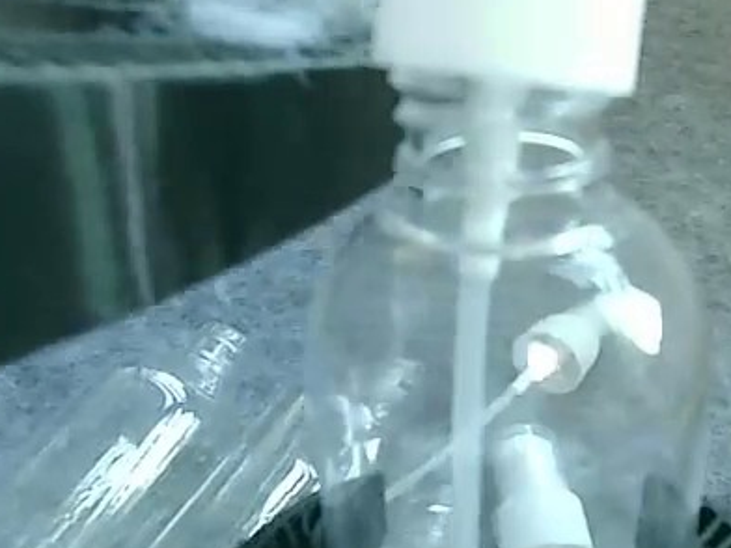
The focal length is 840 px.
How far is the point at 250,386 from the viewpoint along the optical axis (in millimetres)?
251

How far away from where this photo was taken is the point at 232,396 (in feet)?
0.818

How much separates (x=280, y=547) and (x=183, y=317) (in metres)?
0.177

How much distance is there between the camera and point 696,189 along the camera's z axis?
1.004ft

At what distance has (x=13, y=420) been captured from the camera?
249 millimetres

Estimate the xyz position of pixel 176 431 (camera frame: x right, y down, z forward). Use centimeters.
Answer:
(-5.2, 4.4, 24.1)

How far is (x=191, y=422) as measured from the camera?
24.3 cm

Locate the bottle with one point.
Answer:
(489,448)

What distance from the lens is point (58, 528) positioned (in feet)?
0.726

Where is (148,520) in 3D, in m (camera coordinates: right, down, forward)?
(-0.055, 0.063, 0.221)

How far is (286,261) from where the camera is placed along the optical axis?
29.1cm

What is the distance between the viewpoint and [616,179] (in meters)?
0.314
